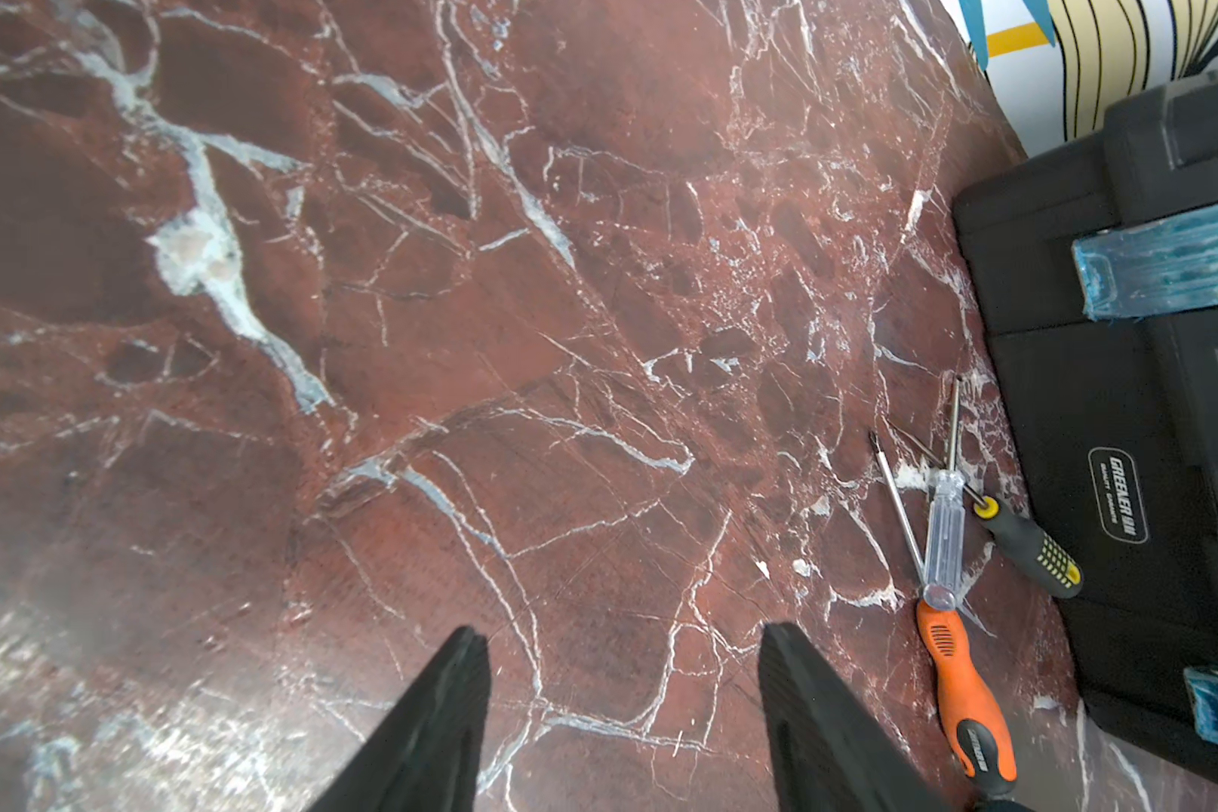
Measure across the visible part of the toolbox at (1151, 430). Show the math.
Real size ≈ 39.8 cm
Edge pixels: (1151, 90), (1151, 749)
Size in the image = 749 - 90 = 659 px
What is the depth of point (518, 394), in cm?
19.7
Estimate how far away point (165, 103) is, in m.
0.15
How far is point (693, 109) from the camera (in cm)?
25.4
